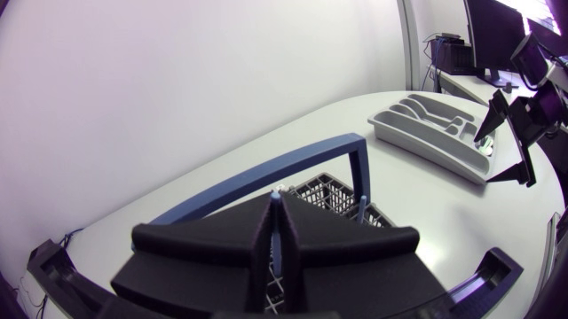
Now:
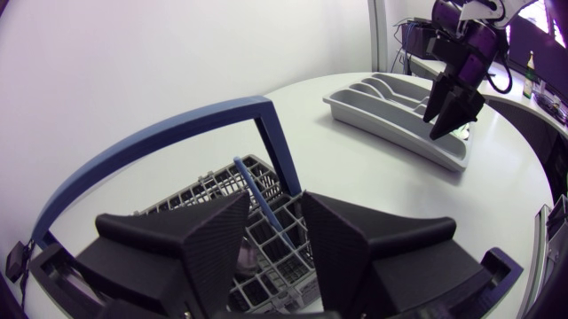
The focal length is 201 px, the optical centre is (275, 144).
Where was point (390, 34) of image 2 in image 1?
[421, 50]
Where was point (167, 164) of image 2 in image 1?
[221, 176]
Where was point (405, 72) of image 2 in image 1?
[435, 88]
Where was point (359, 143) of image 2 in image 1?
[400, 161]
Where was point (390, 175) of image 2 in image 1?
[426, 189]
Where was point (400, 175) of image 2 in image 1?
[434, 189]
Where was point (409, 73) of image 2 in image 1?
[439, 89]
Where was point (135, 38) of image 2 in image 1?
[188, 55]
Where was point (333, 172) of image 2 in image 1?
[379, 186]
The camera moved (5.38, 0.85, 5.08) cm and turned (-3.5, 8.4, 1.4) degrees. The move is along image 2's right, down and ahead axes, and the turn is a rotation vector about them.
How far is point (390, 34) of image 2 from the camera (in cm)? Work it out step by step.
Match in image 1: (421, 50)
Lens distortion: too large to triangulate
Depth by eye: about 104.6 cm
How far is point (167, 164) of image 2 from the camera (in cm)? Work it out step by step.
Match in image 1: (221, 176)
Lens distortion: too large to triangulate
Depth by eye: about 45.6 cm
